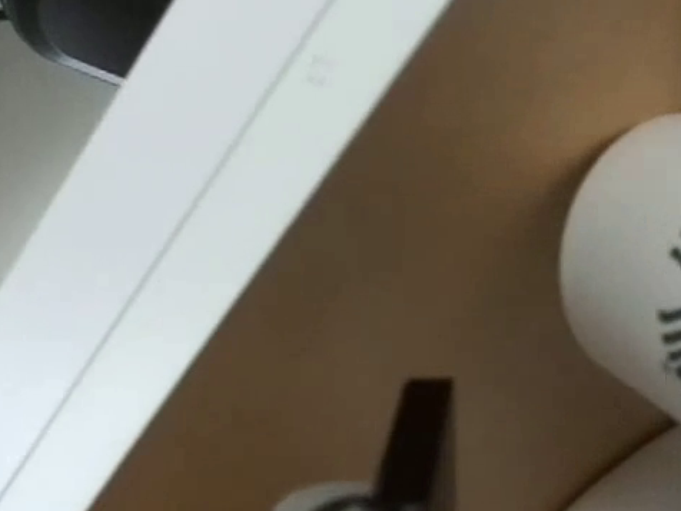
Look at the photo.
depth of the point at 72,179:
22.1 centimetres
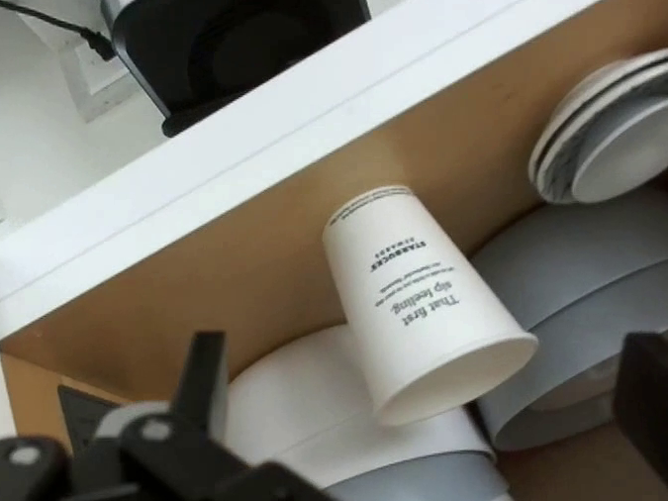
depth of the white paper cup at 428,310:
32.2 centimetres
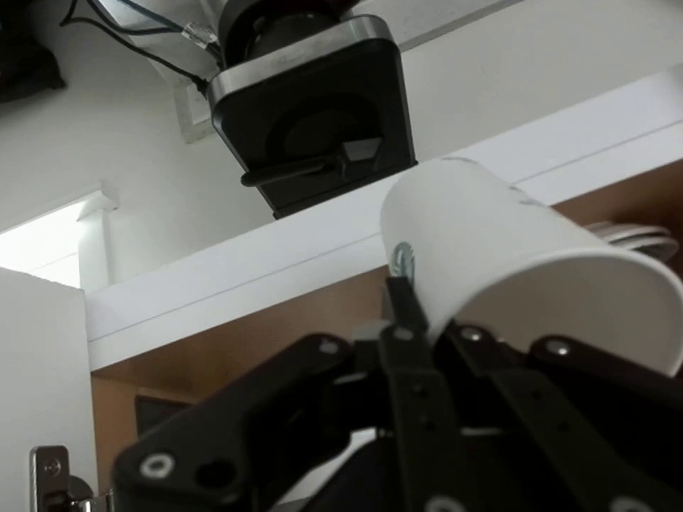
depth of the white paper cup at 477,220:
15.5 centimetres
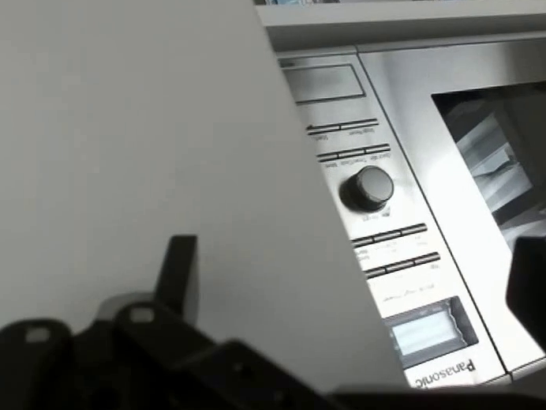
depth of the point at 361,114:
44.5 centimetres
